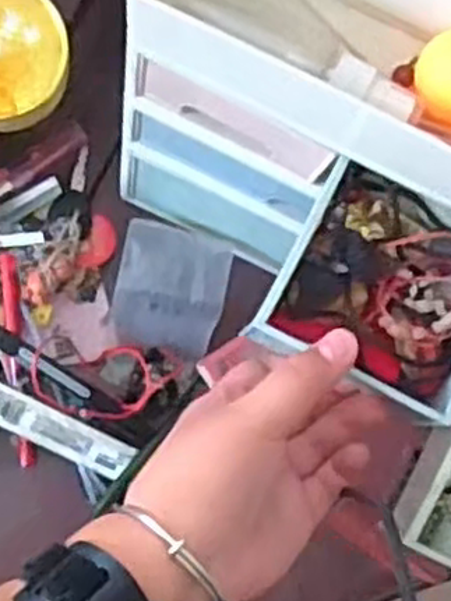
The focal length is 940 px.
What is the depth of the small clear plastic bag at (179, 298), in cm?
63.2
